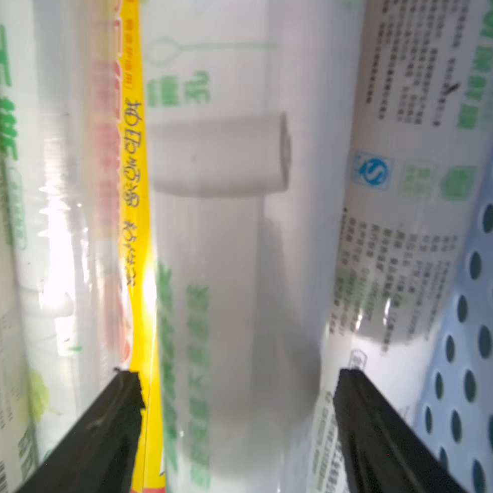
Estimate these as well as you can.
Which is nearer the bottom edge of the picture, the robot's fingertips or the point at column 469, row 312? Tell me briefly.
The robot's fingertips are nearer the bottom of the picture than the point at column 469, row 312.
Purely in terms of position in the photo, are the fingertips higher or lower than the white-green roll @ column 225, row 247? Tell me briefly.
The fingertips are lower in the photo.
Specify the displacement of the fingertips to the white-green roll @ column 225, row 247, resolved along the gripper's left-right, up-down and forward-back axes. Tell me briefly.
Approximately 0.5 centimetres left, 4.9 centimetres up and 0.3 centimetres back.
